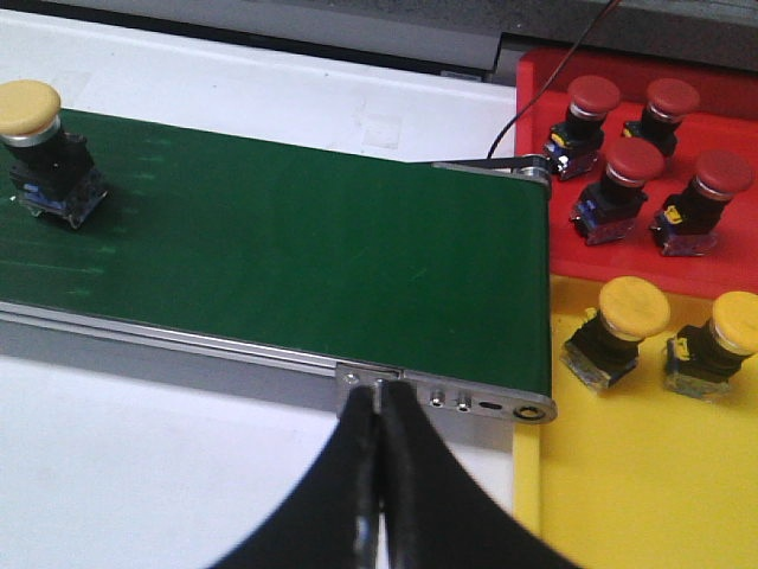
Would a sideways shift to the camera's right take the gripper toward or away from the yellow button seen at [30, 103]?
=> Away from.
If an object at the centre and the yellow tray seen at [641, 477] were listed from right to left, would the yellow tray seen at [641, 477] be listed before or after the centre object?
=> Before.
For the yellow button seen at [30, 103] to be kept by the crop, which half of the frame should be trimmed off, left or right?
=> Right.
